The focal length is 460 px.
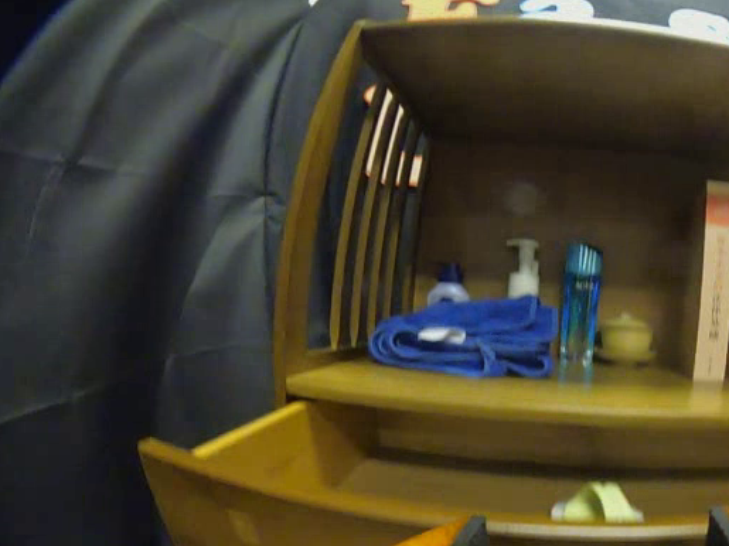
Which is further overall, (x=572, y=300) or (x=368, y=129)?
(x=572, y=300)

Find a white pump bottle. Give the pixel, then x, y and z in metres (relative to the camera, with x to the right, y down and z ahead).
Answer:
[524,268], at (0.236, -0.010, 0.660)

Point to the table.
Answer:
(581, 389)

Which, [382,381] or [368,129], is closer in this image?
[382,381]

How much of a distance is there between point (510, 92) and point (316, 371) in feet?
1.461

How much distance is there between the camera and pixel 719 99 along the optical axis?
0.403m

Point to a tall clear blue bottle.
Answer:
(581, 304)

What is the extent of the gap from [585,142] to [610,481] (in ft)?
1.881

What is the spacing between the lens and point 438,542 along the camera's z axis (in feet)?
0.393

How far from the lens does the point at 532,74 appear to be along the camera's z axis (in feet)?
1.599

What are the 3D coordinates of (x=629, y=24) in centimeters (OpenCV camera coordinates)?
(21.4, -29.9, 34.9)

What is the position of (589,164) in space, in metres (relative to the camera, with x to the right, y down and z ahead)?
(0.346, -0.214, 0.677)

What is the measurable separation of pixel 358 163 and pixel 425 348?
253 millimetres

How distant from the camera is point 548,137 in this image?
0.666 meters

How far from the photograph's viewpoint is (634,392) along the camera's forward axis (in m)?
0.361

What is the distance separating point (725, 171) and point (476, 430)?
0.626 m

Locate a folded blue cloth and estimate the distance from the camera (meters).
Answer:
[467,338], 0.465 meters

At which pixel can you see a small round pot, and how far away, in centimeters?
[626,338], 54.6 centimeters

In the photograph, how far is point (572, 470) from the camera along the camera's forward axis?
420 mm

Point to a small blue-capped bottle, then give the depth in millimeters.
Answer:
(448, 286), 694 millimeters

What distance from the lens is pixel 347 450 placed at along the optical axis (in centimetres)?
45.9

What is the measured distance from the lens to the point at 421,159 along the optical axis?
754mm

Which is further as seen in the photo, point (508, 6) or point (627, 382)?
point (508, 6)
